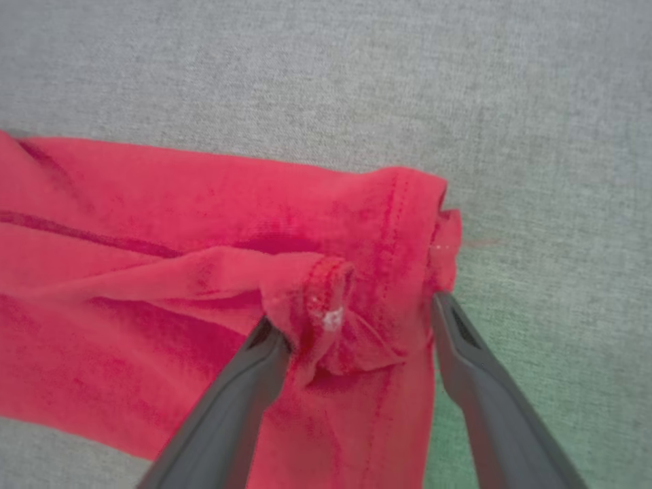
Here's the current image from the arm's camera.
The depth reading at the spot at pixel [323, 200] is 11.6 cm.
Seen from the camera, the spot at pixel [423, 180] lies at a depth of 10.4 cm.
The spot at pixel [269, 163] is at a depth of 12.9 cm.
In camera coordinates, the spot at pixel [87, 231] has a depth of 13.6 cm.
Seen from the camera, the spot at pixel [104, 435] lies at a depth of 12.8 cm.
